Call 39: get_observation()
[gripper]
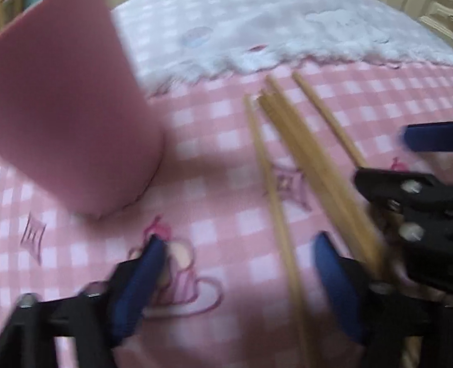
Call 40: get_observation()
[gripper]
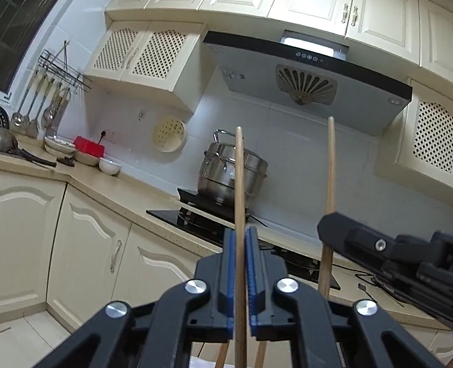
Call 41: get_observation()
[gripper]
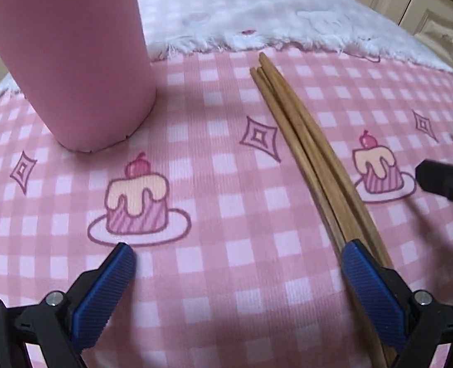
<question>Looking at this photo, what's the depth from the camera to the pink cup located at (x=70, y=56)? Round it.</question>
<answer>About 3 inches.</answer>
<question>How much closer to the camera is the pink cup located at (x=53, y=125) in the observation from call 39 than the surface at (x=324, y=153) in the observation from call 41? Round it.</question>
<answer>3 inches.</answer>
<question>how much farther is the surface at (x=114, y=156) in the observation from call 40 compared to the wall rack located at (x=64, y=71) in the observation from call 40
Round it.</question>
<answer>About 15 inches.</answer>
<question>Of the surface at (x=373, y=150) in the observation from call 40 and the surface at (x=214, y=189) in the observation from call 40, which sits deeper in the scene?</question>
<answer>The surface at (x=373, y=150) in the observation from call 40.</answer>
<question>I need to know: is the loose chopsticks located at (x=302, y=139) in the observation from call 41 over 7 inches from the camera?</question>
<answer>No.</answer>
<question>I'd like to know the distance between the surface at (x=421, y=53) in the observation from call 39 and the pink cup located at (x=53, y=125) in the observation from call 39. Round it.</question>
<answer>About 12 inches.</answer>
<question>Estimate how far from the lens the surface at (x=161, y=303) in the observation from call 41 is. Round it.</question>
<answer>About 4 inches.</answer>
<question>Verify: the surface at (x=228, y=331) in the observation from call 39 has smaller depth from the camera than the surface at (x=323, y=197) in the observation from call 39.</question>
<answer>Yes.</answer>
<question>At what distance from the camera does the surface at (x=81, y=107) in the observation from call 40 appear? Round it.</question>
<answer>About 59 inches.</answer>
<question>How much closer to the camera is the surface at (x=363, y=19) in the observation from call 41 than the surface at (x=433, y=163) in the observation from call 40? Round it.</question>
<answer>25 inches.</answer>
